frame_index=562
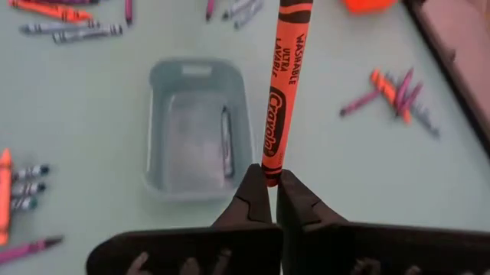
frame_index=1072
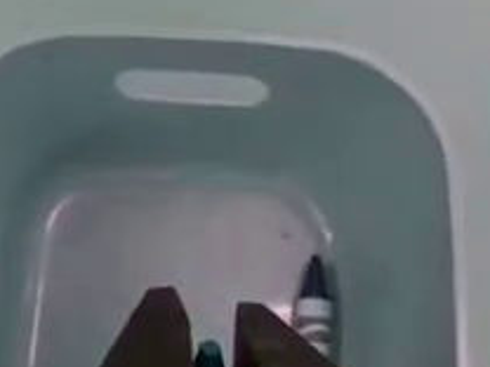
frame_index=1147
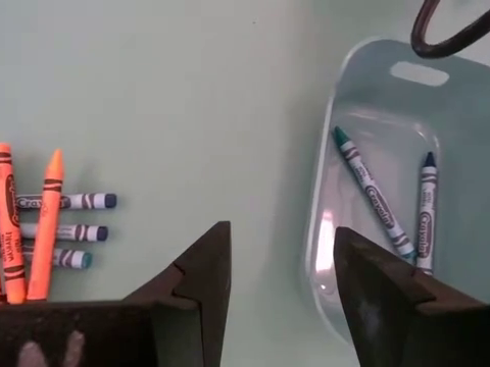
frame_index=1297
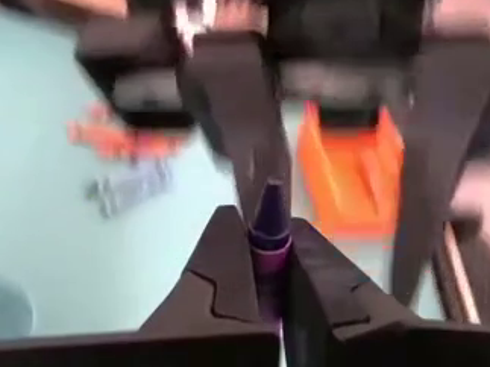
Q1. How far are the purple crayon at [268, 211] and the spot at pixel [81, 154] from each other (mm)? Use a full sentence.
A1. From the purple crayon at [268, 211] to the spot at pixel [81, 154] it is 420 mm.

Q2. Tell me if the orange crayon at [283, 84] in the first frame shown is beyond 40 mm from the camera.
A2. yes

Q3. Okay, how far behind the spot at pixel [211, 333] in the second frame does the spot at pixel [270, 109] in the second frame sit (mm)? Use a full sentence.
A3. Compared with the spot at pixel [211, 333] in the second frame, the spot at pixel [270, 109] in the second frame is farther from the lens by 90 mm.

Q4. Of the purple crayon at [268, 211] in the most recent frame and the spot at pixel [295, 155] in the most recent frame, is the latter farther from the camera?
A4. yes

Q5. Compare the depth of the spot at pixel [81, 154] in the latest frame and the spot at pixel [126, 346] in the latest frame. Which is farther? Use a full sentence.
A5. Checking the spot at pixel [81, 154] in the latest frame against the spot at pixel [126, 346] in the latest frame, the farther from the camera turns out to be the spot at pixel [81, 154] in the latest frame.

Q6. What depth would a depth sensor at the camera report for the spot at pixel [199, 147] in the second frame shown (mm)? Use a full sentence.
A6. The camera is separated from the spot at pixel [199, 147] in the second frame shown by 200 mm.

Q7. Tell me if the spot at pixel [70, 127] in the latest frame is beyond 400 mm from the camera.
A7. yes

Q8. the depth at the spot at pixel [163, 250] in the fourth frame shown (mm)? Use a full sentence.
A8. The distance between the lens and the spot at pixel [163, 250] in the fourth frame shown is 450 mm.

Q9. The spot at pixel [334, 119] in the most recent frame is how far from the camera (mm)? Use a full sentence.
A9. The z-distance from the camera to the spot at pixel [334, 119] in the most recent frame is 200 mm.

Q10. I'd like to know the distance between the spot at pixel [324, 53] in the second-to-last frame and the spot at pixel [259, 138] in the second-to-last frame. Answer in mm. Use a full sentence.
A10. The distance of the spot at pixel [324, 53] in the second-to-last frame from the spot at pixel [259, 138] in the second-to-last frame is about 81 mm.

